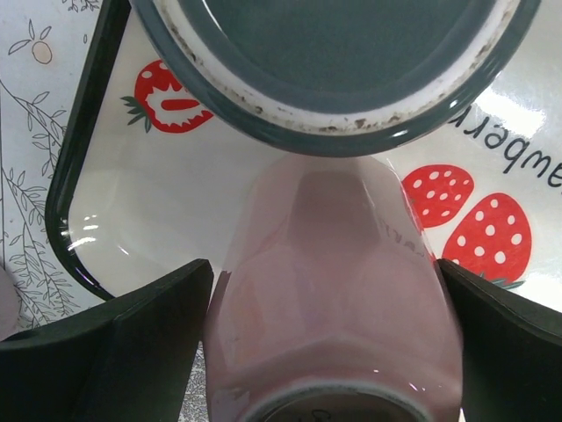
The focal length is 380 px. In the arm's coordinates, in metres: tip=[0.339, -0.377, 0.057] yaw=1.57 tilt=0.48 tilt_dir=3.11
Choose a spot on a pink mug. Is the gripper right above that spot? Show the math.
Pink mug: at (334, 338)
Going straight down, the gripper lands at: (323, 221)
Offset right in the image ~ 0.002 m
Offset up in the image ~ 0.020 m (measured parallel to the ground, though from here the point appears below the landing spot)
Image right, in the arm's axes = (cos(yaw), sin(yaw)) = (cos(1.57), sin(1.57)) = (0.001, 1.000)
Image up, in the arm's axes = (-sin(yaw), cos(yaw)) = (-1.000, 0.001)
Move = offset right * image right + offset up * image up = 0.002 * (0.001, 1.000) + 0.020 * (-1.000, 0.001) = (-0.020, 0.002) m
Goal = tip + move = (0.339, -0.377) + (-0.020, 0.002) = (0.319, -0.375) m
Distance to move = sqrt((-0.020)**2 + 0.002**2) = 0.02010 m
Lined up (within 0.02 m)? 0.02010 >= 0.02, so no
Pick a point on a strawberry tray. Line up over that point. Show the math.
Strawberry tray: at (537, 198)
Going straight down, the gripper lands at: (323, 221)
Offset right in the image ~ 0.103 m
Offset up in the image ~ 0.013 m
Image right, in the arm's axes = (cos(yaw), sin(yaw)) = (cos(1.57), sin(1.57)) = (0.001, 1.000)
Image up, in the arm's axes = (-sin(yaw), cos(yaw)) = (-1.000, 0.001)
Move = offset right * image right + offset up * image up = 0.103 * (0.001, 1.000) + 0.013 * (-1.000, 0.001) = (-0.013, 0.103) m
Goal = tip + move = (0.339, -0.377) + (-0.013, 0.103) = (0.326, -0.274) m
Distance to move = sqrt((-0.013)**2 + 0.103**2) = 0.104 m
Lined up already (within 0.02 m)? 0.104 >= 0.02, so no
